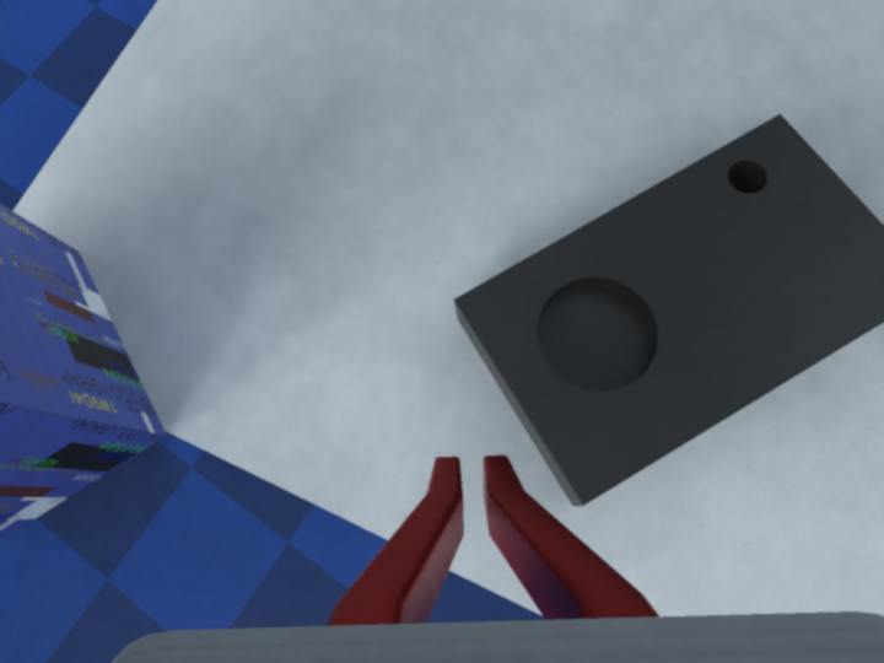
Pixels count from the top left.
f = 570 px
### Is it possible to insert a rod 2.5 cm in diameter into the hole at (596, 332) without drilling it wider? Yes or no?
Yes.

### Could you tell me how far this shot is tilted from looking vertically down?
~17°.

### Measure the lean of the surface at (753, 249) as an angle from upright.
~90°.

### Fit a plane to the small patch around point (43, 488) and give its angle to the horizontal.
~90°.

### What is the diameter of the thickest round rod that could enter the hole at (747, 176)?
~1.3 cm.

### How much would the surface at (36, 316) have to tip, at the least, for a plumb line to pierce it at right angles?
~90°.

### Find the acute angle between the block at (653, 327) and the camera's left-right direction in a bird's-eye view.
~30°.

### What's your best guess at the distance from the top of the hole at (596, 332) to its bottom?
~0.8 cm.

